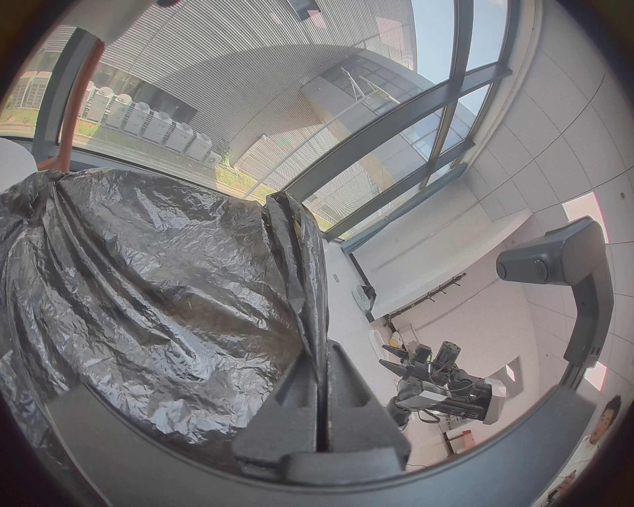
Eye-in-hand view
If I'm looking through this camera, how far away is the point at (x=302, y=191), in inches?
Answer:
It's roughly 48.4 inches from the lens.
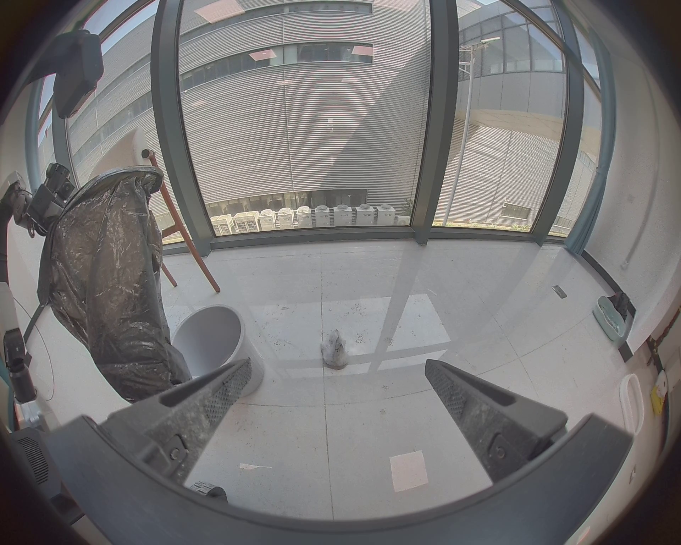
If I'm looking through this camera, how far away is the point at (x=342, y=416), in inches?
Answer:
It's roughly 18.0 inches from the lens.
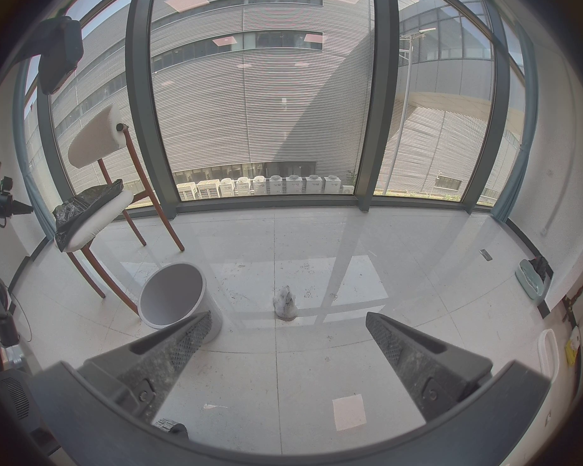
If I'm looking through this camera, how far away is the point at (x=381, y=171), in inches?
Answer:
It's roughly 44.1 inches from the lens.
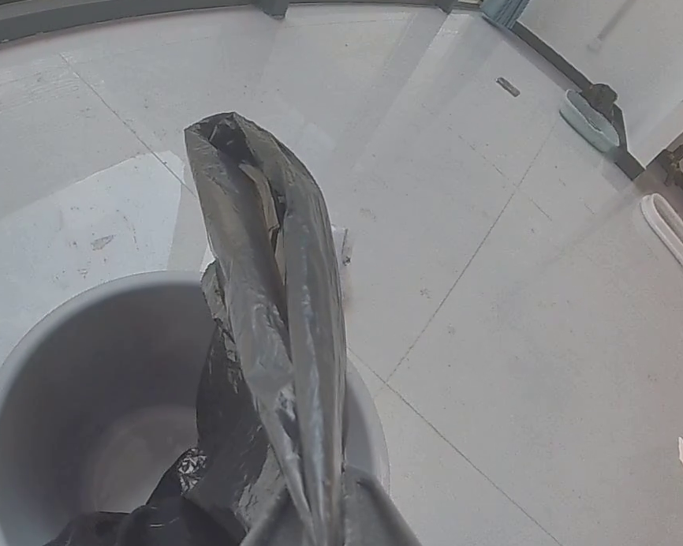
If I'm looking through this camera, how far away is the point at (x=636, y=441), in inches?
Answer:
It's roughly 28.5 inches from the lens.
